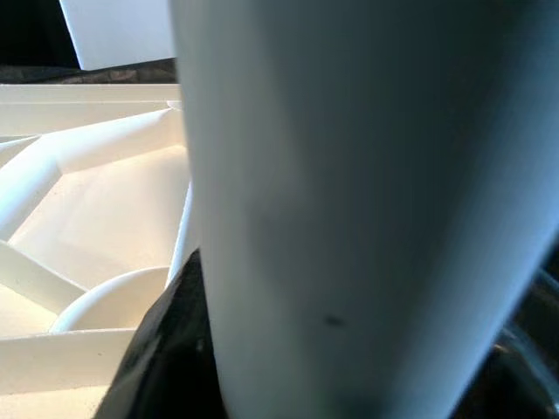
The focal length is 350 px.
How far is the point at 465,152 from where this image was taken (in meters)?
0.044

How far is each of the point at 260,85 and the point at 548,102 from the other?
0.035 metres

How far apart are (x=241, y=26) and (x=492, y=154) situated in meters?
0.036

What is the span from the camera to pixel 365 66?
1.60 inches

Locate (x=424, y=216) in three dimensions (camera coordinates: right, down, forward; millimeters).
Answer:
(20, 1, 47)

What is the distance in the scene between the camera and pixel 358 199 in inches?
1.82

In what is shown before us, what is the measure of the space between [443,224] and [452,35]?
24 millimetres

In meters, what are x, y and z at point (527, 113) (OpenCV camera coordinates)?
(0.030, -0.011, 0.042)

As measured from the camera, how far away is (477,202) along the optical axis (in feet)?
0.153

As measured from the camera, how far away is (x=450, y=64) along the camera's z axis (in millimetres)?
40

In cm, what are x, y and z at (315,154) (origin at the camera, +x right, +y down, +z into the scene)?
(0.5, -0.6, 4.5)

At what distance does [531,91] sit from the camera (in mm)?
41

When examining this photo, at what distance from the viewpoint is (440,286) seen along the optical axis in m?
0.052

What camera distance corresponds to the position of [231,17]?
4.5 cm

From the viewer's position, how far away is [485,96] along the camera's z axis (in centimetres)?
4.2

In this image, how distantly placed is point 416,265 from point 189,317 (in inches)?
1.50

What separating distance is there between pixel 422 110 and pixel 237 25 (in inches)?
1.00
